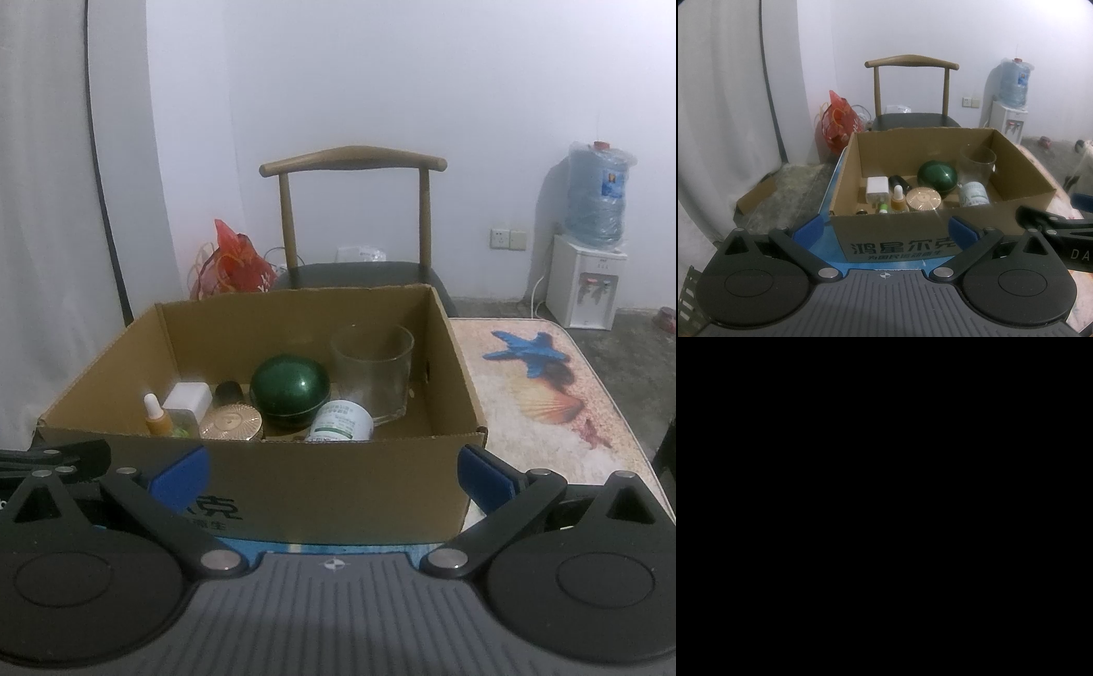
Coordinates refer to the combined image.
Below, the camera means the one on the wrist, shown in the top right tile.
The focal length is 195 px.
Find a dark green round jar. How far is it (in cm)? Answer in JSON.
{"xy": [937, 176], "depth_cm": 34.5}
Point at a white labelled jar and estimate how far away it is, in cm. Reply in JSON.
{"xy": [973, 194], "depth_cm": 29.4}
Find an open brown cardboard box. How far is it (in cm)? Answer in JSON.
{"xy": [893, 241], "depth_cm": 22.4}
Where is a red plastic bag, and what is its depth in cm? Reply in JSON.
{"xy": [840, 124], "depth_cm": 116.2}
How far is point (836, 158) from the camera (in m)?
1.348
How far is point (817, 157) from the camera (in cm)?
132.7
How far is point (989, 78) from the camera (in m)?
1.389
